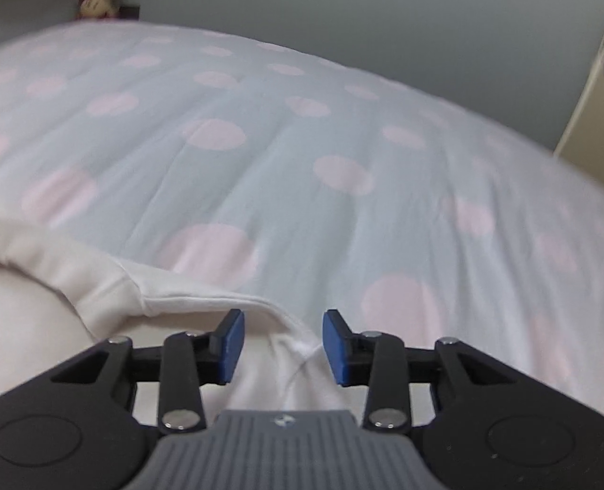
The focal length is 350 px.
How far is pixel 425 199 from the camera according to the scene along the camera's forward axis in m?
0.378

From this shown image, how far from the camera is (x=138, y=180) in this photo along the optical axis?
0.940 feet

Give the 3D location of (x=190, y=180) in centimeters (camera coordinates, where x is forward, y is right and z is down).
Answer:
(30.6, -10.1, -5.9)

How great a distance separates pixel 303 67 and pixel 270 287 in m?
0.568

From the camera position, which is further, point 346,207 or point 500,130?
point 500,130

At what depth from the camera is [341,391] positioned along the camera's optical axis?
191 mm

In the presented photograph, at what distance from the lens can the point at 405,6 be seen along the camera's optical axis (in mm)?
1201

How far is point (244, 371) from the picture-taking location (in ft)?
0.614

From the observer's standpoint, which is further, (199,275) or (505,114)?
(505,114)

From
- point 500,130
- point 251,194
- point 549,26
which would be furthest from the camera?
point 549,26

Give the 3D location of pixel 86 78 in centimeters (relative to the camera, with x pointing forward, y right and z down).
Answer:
(42.7, -33.3, -25.7)

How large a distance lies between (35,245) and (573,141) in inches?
72.46

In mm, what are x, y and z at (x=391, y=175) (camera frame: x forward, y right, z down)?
(397, 105, -80)

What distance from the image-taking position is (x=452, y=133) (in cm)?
58.1

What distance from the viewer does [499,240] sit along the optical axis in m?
0.354

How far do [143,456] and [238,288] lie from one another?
187 millimetres

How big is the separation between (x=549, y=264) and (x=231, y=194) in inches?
14.69

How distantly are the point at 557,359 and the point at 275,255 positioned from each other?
10.71 inches

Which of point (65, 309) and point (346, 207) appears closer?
point (65, 309)

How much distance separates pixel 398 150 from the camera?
45.7 cm

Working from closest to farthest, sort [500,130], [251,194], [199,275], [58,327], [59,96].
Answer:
[58,327] → [199,275] → [251,194] → [59,96] → [500,130]

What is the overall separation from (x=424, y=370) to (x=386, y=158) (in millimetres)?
375

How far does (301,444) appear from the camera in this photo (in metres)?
0.051
